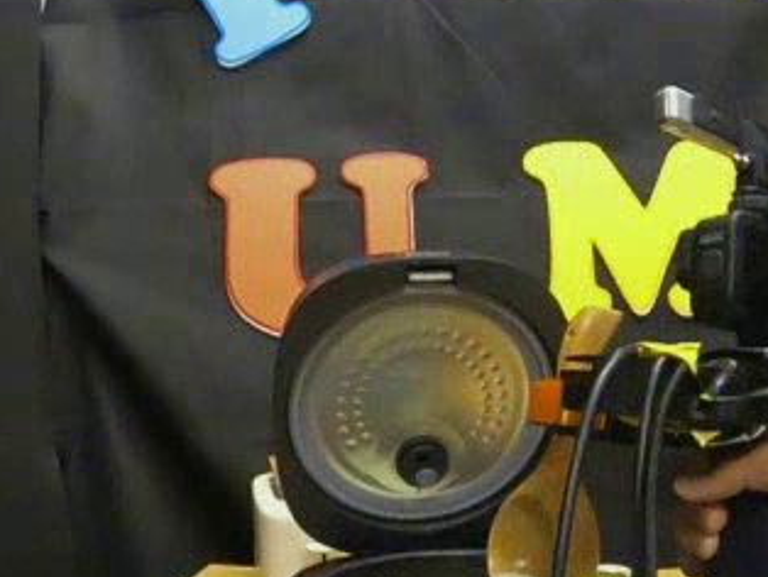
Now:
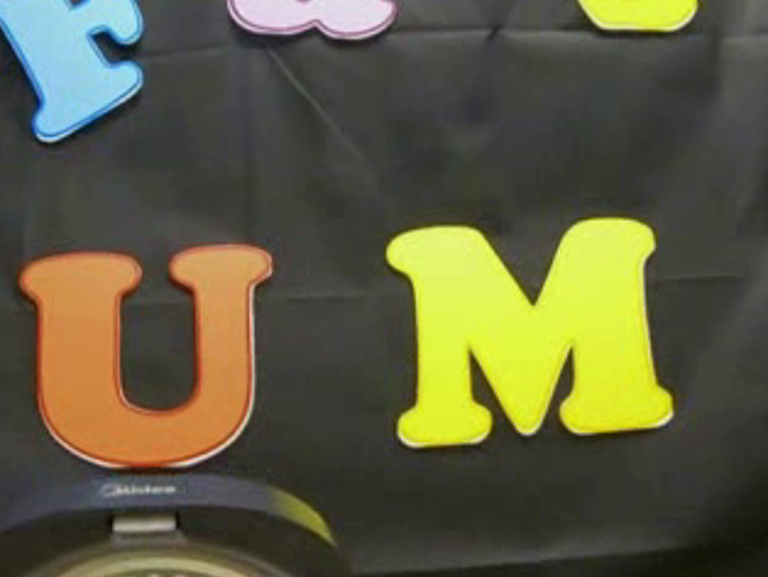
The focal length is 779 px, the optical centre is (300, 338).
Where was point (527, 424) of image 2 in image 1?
[641, 306]
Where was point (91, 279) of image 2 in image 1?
[273, 180]
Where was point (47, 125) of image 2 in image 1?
[228, 53]
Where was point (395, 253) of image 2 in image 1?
[530, 162]
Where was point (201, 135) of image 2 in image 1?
[364, 64]
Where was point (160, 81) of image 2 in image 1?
[325, 19]
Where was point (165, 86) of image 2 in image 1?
[330, 23]
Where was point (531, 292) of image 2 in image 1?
[643, 197]
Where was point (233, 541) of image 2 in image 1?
[496, 285]
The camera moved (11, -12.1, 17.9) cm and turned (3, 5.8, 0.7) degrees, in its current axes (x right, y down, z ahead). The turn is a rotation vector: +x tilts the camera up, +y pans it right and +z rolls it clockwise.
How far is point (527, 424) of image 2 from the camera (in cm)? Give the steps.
Same point in image 1: (641, 306)
Lens distortion: too large to triangulate
Estimated depth ≈ 92.9 cm
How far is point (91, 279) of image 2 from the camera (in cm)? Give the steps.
Same point in image 1: (273, 180)
Lens distortion: too large to triangulate
Estimated depth ≈ 98.1 cm
